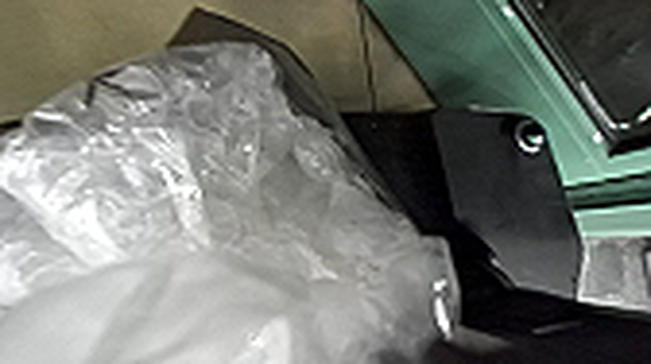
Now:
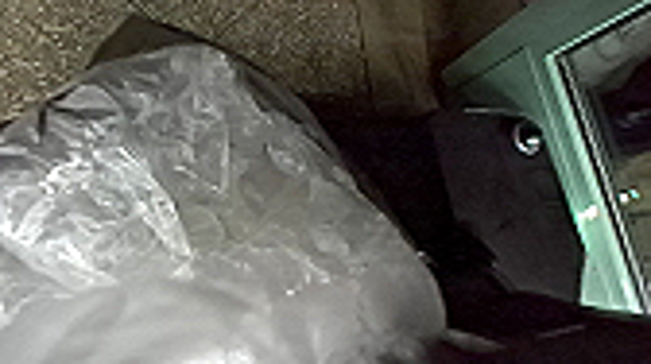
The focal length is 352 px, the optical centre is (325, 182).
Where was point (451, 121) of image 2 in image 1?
[453, 118]
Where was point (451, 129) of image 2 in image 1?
[453, 126]
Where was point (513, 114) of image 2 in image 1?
[516, 111]
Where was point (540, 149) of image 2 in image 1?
[542, 148]
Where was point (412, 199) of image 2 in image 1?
[412, 196]
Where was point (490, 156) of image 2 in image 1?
[492, 154]
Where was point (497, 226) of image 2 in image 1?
[497, 225]
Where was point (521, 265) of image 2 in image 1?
[520, 264]
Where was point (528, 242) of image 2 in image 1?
[528, 241]
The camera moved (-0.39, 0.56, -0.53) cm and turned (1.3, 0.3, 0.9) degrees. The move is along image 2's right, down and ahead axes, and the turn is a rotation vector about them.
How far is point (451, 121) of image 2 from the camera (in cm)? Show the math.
In image 1: (453, 118)
Lens distortion: small
Corrected for the turn = (453, 118) rotated by (-1.3, -0.3, -0.9) degrees = (449, 124)
Disparity in y = 124 - 121 = 3 px, too small to triangulate
Depth by eye ~ 57.4 cm
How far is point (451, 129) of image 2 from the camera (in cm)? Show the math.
In image 1: (453, 126)
Lens distortion: small
Corrected for the turn = (453, 126) rotated by (-1.3, -0.3, -0.9) degrees = (450, 132)
Disparity in y = 132 - 129 = 3 px, too small to triangulate
Depth by eye ~ 56.8 cm
